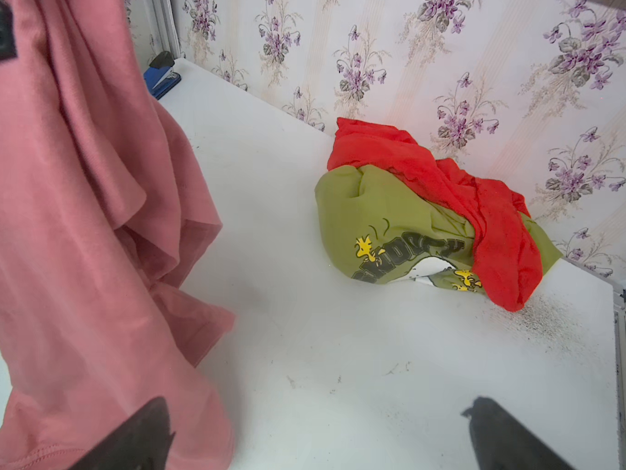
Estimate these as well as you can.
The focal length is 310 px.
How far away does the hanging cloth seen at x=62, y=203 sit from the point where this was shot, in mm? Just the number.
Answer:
137
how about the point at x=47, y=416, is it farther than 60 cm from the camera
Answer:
no
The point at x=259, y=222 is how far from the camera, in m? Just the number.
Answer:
0.548
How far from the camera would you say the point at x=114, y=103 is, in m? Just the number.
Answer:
0.146
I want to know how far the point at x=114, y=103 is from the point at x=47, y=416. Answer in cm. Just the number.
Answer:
31.4
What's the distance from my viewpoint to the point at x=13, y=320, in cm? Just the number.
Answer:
20.5
